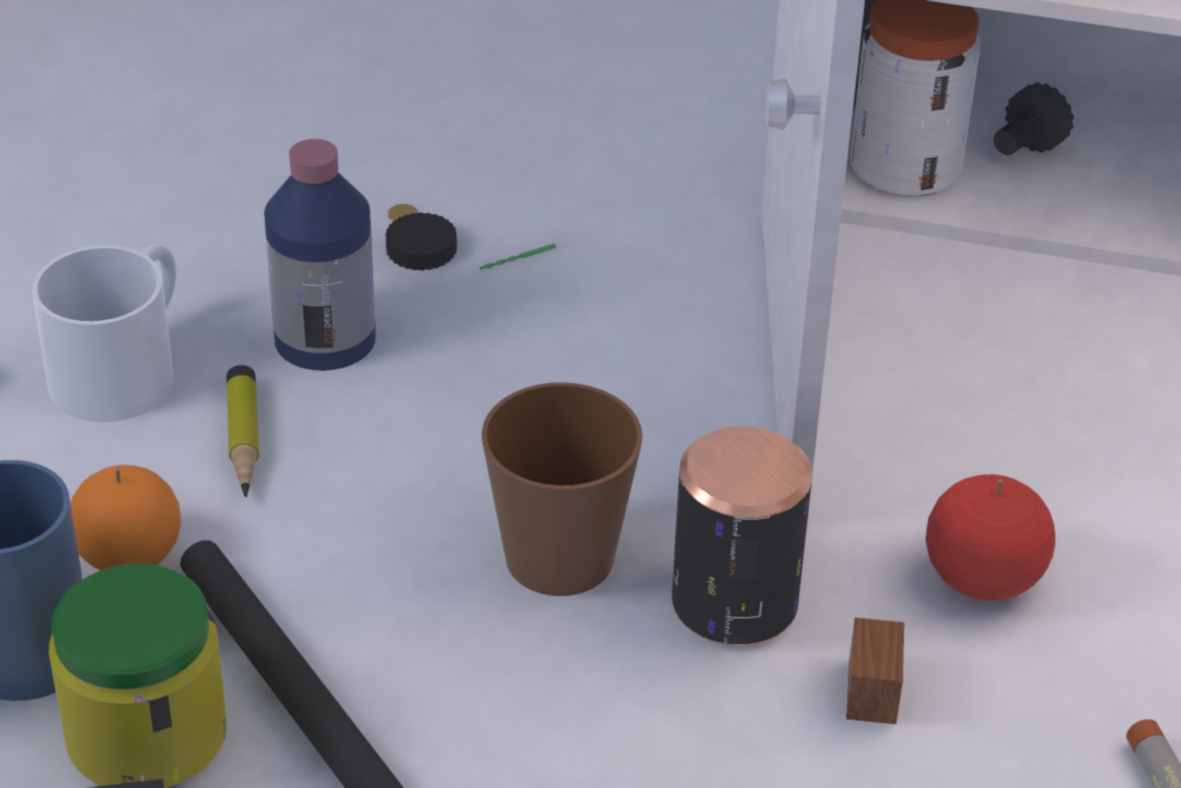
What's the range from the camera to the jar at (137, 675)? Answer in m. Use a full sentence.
Seen from the camera, the jar at (137, 675) lies at a depth of 1.25 m.
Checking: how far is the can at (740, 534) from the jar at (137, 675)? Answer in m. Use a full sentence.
The actual distance between the can at (740, 534) and the jar at (137, 675) is close to 0.33 m.
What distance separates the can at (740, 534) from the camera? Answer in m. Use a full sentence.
The photo places the can at (740, 534) at a depth of 1.33 m.
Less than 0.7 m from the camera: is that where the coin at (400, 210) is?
Nope.
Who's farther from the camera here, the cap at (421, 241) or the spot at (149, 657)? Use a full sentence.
Comparing how far the cap at (421, 241) and the spot at (149, 657) are from the camera, the farther is the cap at (421, 241).
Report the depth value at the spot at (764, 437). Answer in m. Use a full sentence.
The photo places the spot at (764, 437) at a depth of 1.37 m.
